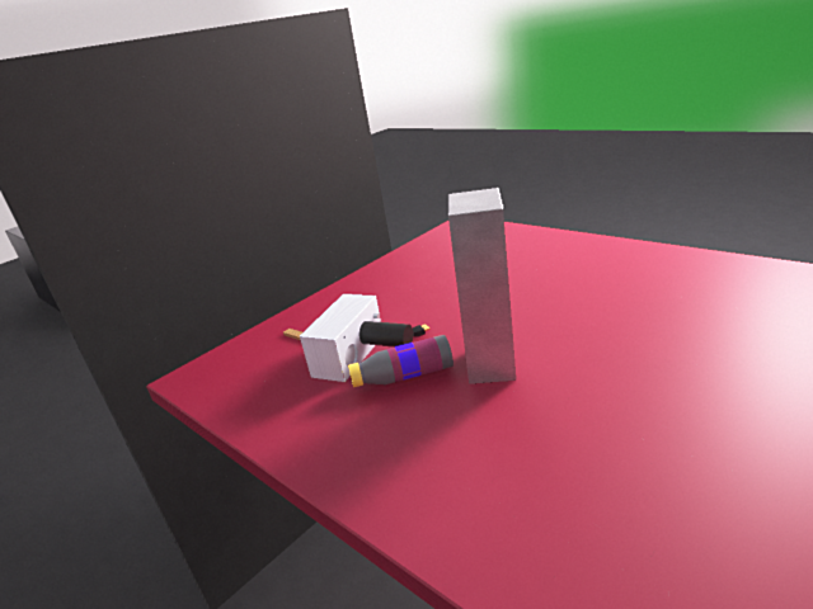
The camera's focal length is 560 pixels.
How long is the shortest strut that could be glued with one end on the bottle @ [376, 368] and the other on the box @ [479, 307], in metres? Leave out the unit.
0.02
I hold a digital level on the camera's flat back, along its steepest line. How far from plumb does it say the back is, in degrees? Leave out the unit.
27
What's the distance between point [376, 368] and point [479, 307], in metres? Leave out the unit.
0.16
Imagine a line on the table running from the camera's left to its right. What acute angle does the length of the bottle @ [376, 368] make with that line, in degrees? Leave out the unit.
14
